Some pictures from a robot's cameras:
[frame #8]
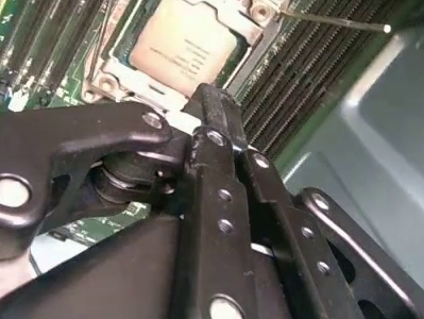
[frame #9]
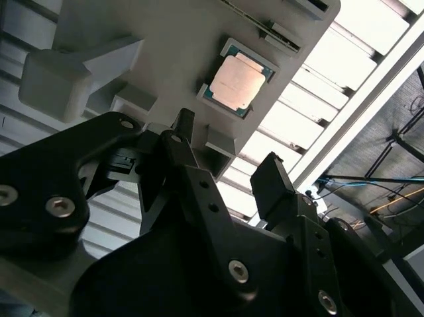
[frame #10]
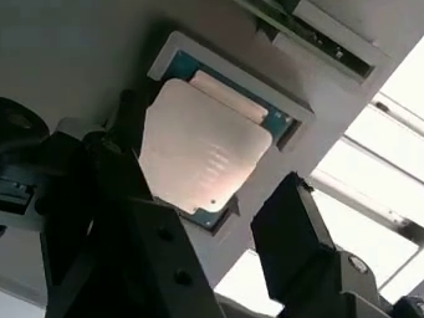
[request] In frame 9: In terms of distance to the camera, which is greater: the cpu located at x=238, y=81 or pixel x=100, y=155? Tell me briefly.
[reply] The cpu located at x=238, y=81 sits farther back.
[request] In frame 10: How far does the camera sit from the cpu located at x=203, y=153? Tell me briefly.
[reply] Roughly 172 millimeters from the viewpoint.
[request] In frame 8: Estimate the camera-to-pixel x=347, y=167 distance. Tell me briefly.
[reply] Close to 215 millimeters.
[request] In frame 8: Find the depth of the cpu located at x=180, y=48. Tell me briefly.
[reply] Close to 206 millimeters.
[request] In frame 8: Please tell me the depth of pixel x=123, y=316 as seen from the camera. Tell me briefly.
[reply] Somewhere near 63 millimeters.
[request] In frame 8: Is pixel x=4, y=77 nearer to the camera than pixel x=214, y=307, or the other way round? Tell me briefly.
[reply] The closer one is pixel x=214, y=307.
